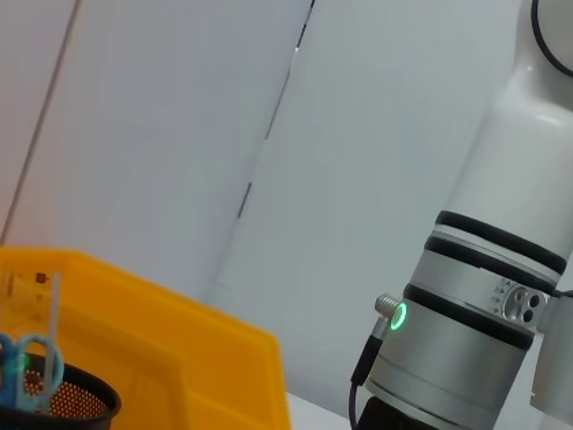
Report the depth value at the yellow bin @ [164, 384]. Give it in cm. No need to be exact. 46 cm
The yellow bin @ [164, 384] and the point at [410, 0]: distance, in cm? No need to be exact. 62 cm
Between the point at [572, 197] and the point at [410, 0], which is nearer the lens? the point at [572, 197]
